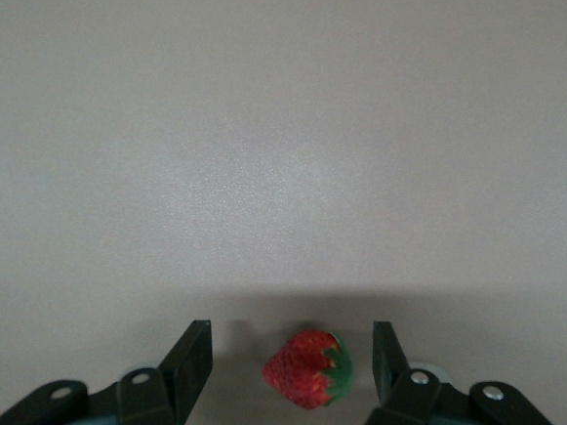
> How far is it from the fingertips to the small red strawberry? (Unit: m) Reply in plain English.
The straight-line distance between the gripper tips and the small red strawberry is 0.017 m.
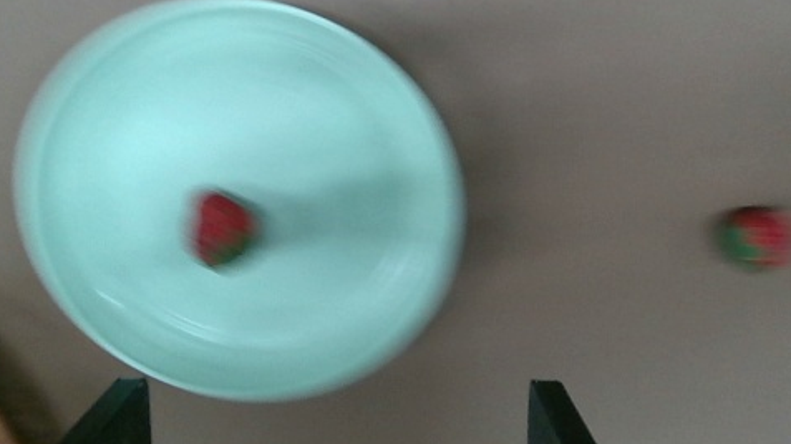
> How far is it from the fingertips to the small red strawberry at (223,231)? (Unit: m) Reply in plain English.
The straight-line distance between the gripper tips and the small red strawberry at (223,231) is 0.151 m.
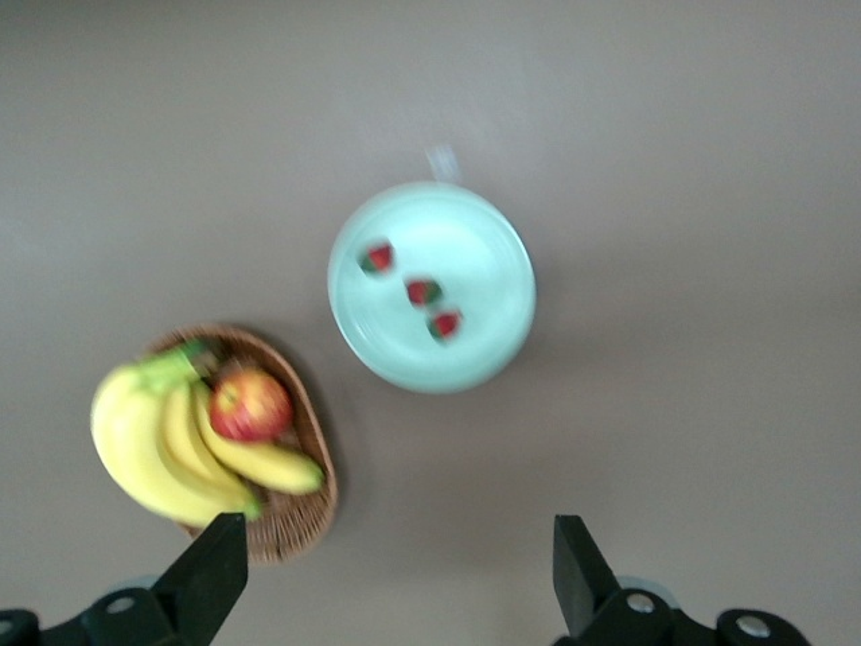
> How far is it from the fingertips to the small red strawberry at (423,292)? (Unit: m) Reply in plain English.
The straight-line distance between the gripper tips and the small red strawberry at (423,292) is 0.356 m.
